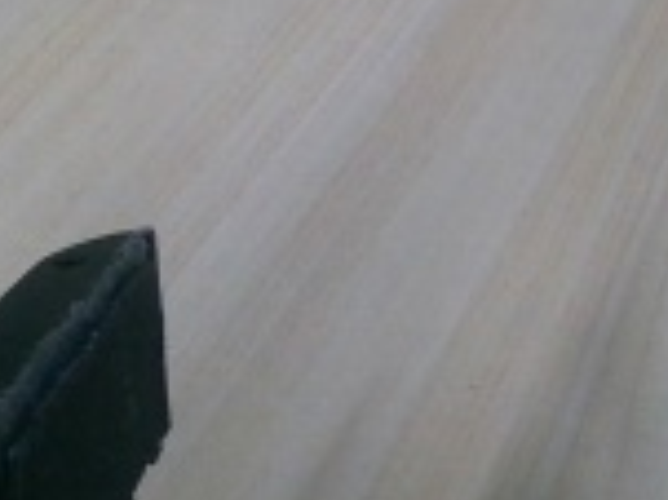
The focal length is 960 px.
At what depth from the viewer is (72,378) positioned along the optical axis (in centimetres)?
7.6

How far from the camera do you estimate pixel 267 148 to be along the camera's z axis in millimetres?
163

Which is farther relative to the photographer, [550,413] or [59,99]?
[59,99]

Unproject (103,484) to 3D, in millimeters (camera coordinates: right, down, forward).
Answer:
(-19, 20, 83)

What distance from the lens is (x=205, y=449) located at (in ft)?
0.456

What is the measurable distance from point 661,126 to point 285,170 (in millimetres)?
67

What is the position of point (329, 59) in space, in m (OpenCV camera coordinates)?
(0.000, -0.034, 0.172)

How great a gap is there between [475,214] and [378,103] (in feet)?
0.089

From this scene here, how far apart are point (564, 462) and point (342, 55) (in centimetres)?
8.1

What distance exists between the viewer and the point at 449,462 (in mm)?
138

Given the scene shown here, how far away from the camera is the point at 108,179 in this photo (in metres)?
0.160

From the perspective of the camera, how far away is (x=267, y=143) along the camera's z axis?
6.43 inches

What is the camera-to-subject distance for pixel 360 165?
0.531 ft

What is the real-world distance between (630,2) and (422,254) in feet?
0.229

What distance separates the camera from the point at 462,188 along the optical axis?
16.0 centimetres

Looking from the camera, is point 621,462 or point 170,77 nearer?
point 621,462

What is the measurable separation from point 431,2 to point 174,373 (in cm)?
8.4

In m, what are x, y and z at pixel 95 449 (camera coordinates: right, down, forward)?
(-0.019, 0.016, 0.081)

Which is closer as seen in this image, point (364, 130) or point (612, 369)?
point (612, 369)

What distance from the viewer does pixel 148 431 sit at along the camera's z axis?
0.093 m
